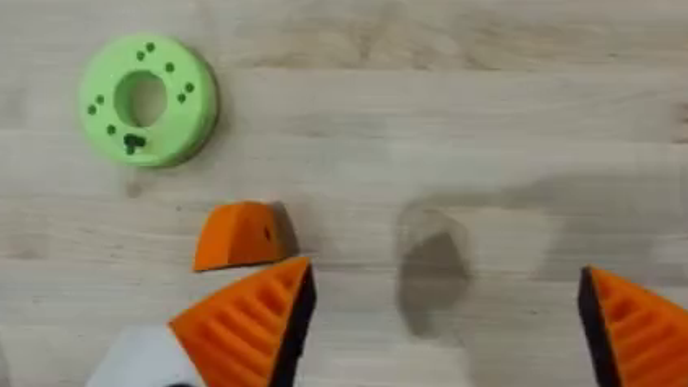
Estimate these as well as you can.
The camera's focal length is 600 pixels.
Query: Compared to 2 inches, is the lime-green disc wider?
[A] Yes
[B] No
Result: A
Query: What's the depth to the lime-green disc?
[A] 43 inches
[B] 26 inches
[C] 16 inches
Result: C
